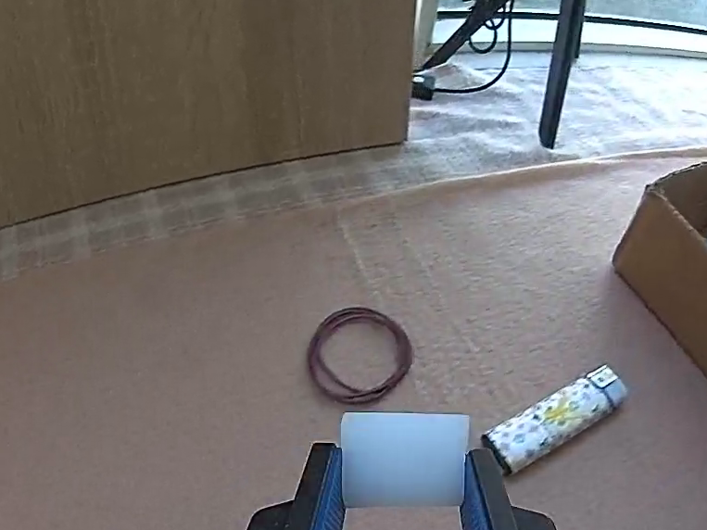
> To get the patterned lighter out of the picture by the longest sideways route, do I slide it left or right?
left
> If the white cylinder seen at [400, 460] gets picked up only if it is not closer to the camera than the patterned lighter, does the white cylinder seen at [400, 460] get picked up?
no
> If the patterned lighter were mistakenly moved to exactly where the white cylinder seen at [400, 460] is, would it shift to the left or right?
left
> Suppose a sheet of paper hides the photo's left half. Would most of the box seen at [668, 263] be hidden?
no
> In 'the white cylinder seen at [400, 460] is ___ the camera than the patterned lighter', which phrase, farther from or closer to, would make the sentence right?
closer to
